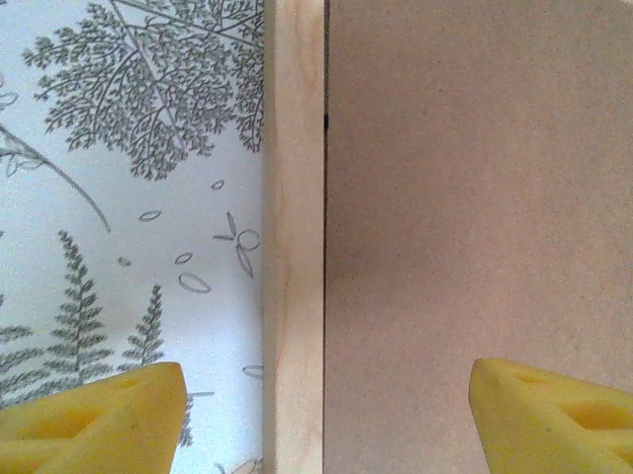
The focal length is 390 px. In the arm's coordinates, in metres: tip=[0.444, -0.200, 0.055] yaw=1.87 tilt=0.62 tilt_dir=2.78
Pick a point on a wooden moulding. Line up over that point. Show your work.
Wooden moulding: pixel (295, 41)
Where the gripper would land: (294, 353)
Gap right in the image ≈ 0.000 m
Gap up in the image ≈ 0.091 m
Image right, in the arm's axes = (cos(yaw), sin(yaw)) = (cos(1.87), sin(1.87)) = (-0.295, 0.956)
Image up, in the arm's axes = (-sin(yaw), cos(yaw)) = (-0.956, -0.295)
Move = gap right × image right + gap up × image up = 0.000 × (-0.295, 0.956) + 0.091 × (-0.956, -0.295) = (-0.087, -0.027) m
Target = tip + move = (0.444, -0.200) + (-0.087, -0.027) = (0.357, -0.227) m
Length of the move = √((-0.087)² + (-0.027)²) = 0.091 m
Lined up to begin with (within 0.02 m)? 0.091 ≥ 0.02, so no
